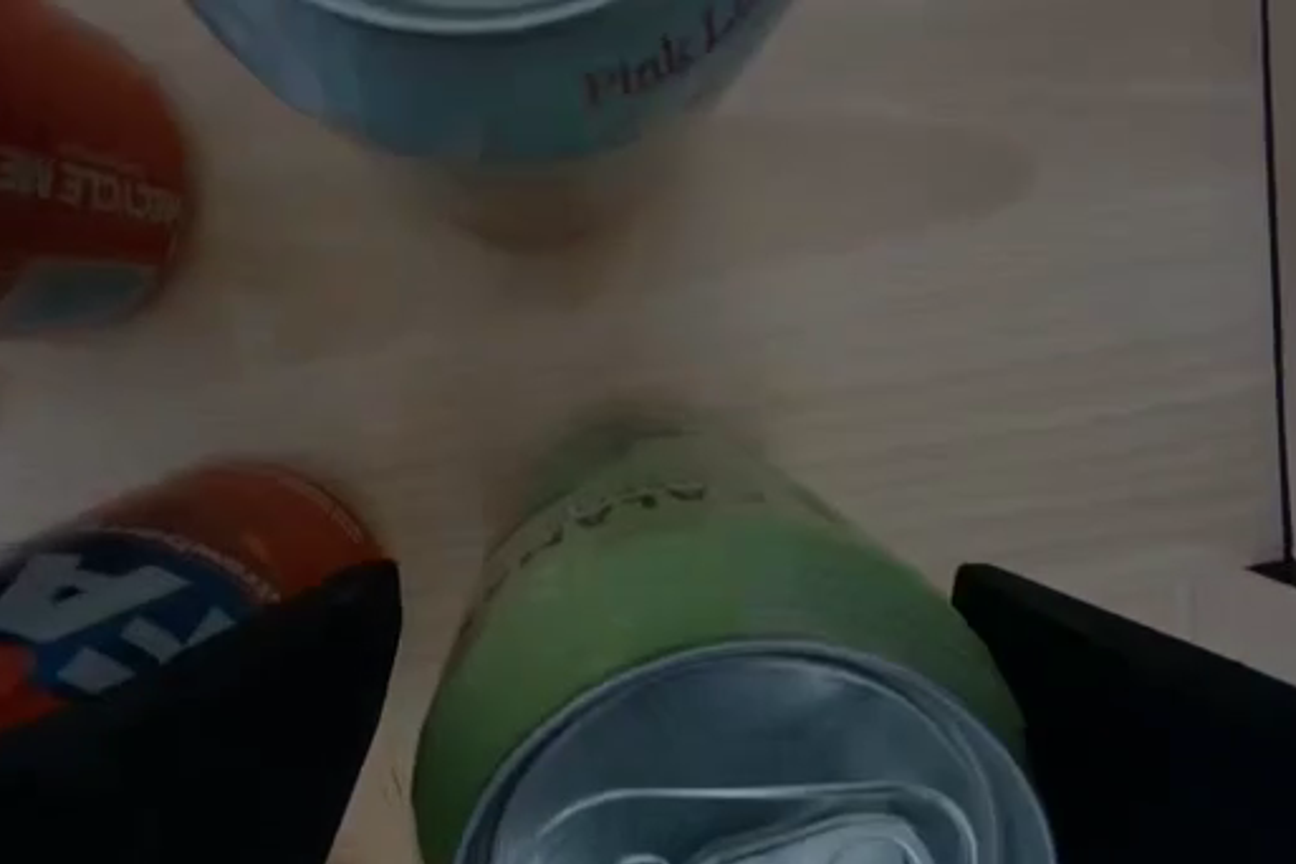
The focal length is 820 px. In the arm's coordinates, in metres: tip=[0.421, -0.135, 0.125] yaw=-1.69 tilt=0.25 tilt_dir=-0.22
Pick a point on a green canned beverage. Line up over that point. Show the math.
Green canned beverage: pixel (723, 721)
Going straight down, the gripper lands at: (684, 605)
Offset right in the picture ≈ -0.001 m
Offset up in the picture ≈ 0.000 m
Picture right, in the arm's axes = (cos(yaw), sin(yaw)) = (cos(-1.69), sin(-1.69)) = (-0.119, -0.993)
Picture up, in the arm's axes = (-sin(yaw), cos(yaw)) = (0.993, -0.119)
Move = offset right * picture right + offset up * picture up = -0.001 * (-0.119, -0.993) + 0.000 * (0.993, -0.119) = (0.000, 0.001) m
Goal = tip + move = (0.421, -0.135) + (0.000, 0.001) = (0.421, -0.134) m
Distance to move = sqrt(0.000^2 + 0.001^2) = 0.001 m
Lined up to begin with (within 0.02 m)? 0.001 < 0.02, so yes
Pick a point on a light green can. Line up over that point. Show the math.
Light green can: pixel (673, 554)
Going straight down, the gripper lands at: (684, 605)
Offset right in the picture ≈ -0.005 m
Offset up in the picture ≈ 0.013 m
Picture right, in the arm's axes = (cos(yaw), sin(yaw)) = (cos(-1.69), sin(-1.69)) = (-0.119, -0.993)
Picture up, in the arm's axes = (-sin(yaw), cos(yaw)) = (0.993, -0.119)
Move = offset right * picture right + offset up * picture up = -0.005 * (-0.119, -0.993) + 0.013 * (0.993, -0.119) = (0.014, 0.003) m
Goal = tip + move = (0.421, -0.135) + (0.014, 0.003) = (0.435, -0.132) m
Distance to move = sqrt(0.014^2 + 0.003^2) = 0.014 m
Lined up to begin with (within 0.02 m)? 0.014 < 0.02, so yes
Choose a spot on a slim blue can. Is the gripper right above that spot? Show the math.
Slim blue can: pixel (498, 84)
Going straight down, the gripper lands at: (684, 605)
Offset right in the picture ≈ -0.021 m
Offset up in the picture ≈ 0.054 m
Picture right, in the arm's axes = (cos(yaw), sin(yaw)) = (cos(-1.69), sin(-1.69)) = (-0.119, -0.993)
Picture up, in the arm's axes = (-sin(yaw), cos(yaw)) = (0.993, -0.119)
Move = offset right * picture right + offset up * picture up = -0.021 * (-0.119, -0.993) + 0.054 * (0.993, -0.119) = (0.056, 0.014) m
Goal = tip + move = (0.421, -0.135) + (0.056, 0.014) = (0.477, -0.121) m
Distance to move = sqrt(0.056^2 + 0.014^2) = 0.058 m
Lined up (within 0.02 m)? 0.058 >= 0.02, so no
